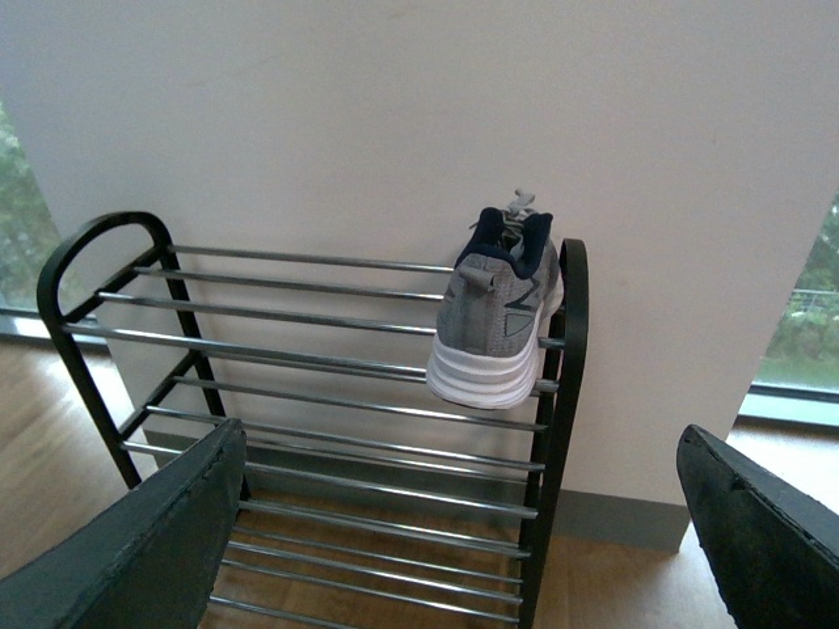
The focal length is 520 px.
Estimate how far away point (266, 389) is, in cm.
78.6
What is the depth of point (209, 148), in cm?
57.8
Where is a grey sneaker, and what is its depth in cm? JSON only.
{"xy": [505, 287], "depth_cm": 33.5}
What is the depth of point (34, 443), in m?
1.167
